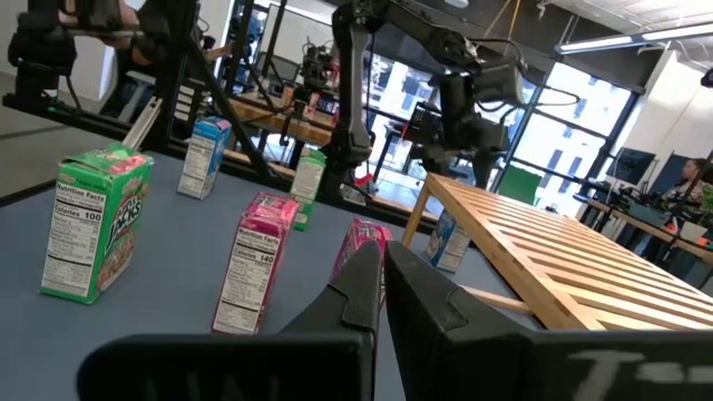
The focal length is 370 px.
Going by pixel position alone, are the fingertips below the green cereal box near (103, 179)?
Yes.
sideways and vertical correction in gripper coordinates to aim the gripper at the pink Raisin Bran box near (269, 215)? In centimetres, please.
To line the gripper up with the pink Raisin Bran box near (269, 215) in its own frame, it should move 8.0cm left and 5.9cm down.
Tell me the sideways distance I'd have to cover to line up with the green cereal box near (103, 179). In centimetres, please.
19.7cm left to line up with the green cereal box near (103, 179).
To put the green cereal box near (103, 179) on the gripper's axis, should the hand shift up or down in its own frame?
In the end effector's frame, the vertical direction toward the green cereal box near (103, 179) is down.
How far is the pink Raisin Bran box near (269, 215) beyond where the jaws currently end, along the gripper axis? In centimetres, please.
Looks like 18.2cm.
